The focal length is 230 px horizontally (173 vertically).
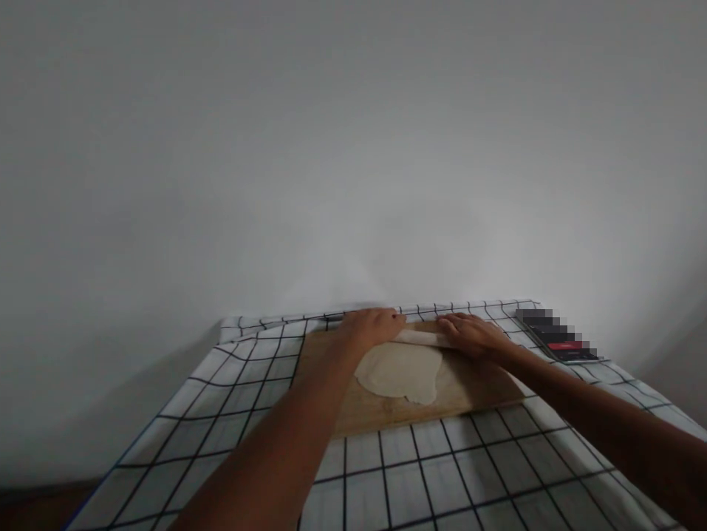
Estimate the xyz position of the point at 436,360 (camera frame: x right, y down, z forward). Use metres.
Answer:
(0.128, 0.194, 0.338)

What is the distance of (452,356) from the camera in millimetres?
336

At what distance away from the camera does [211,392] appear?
353mm

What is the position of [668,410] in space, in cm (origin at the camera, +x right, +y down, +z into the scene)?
(40.1, 25.0, 21.4)

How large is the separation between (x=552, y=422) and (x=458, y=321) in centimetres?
19.5

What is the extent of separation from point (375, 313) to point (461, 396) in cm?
19.7

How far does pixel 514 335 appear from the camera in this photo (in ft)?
1.271

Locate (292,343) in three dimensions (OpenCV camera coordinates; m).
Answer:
(-0.099, 0.179, 0.434)

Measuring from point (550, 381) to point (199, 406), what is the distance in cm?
42.5

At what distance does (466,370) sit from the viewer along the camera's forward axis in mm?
314

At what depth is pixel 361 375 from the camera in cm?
33.2

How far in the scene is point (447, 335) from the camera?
1.134 ft

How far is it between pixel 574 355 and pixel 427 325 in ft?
0.841

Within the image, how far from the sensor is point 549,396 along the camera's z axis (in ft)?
0.720

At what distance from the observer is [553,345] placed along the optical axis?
0.341 m

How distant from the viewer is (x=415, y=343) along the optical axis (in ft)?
1.195
